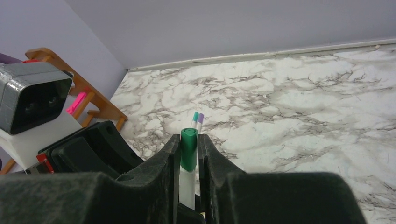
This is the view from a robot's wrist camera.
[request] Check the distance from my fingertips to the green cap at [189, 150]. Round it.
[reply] Approx. 1 cm.
